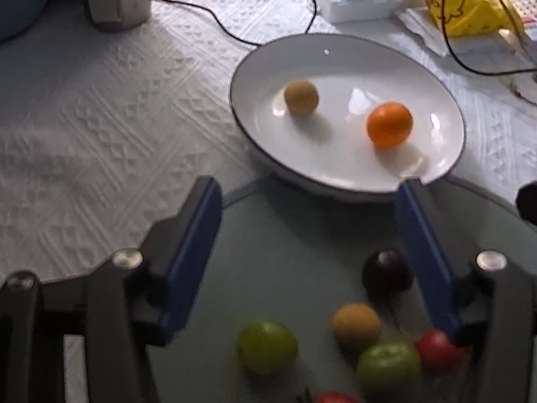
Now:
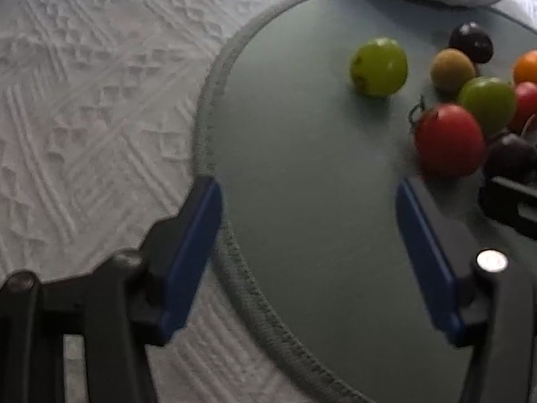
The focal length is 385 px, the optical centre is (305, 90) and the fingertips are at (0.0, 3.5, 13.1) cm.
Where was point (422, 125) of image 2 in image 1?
out of view
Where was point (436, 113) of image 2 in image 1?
out of view
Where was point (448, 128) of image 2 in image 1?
out of view
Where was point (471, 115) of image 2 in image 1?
[361, 400]
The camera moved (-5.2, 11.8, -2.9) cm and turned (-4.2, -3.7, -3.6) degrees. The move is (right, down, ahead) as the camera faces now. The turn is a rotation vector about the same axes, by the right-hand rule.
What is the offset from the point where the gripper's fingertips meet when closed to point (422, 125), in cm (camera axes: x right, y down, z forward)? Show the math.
In image 1: out of view, so can't triangulate
Depth by eye: about 15.7 cm
Right of the camera = (x - centre x) * depth / focal length = (422 - 305) * 15.7 / 385 = 4.8 cm
Down from the camera = (y - centre y) * depth / focal length = (125 - 90) * 15.7 / 385 = 1.4 cm
Offset = (right, down, depth) - fingertips = (4.8, 1.4, 15.7) - (0.0, 3.5, 13.1) = (4.8, -2.1, 2.6) cm
Is that point where the fingertips would close? no
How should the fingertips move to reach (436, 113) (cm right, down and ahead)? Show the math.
In image 1: out of view, so can't triangulate
Depth by eye: about 15.6 cm
Right of the camera: about 5.6 cm
Down from the camera: about 1.0 cm
Offset = (right, down, depth) - fingertips = (5.6, 1.0, 15.6) - (0.0, 3.5, 13.1) = (5.6, -2.5, 2.5) cm
Is that point where the fingertips would close? no
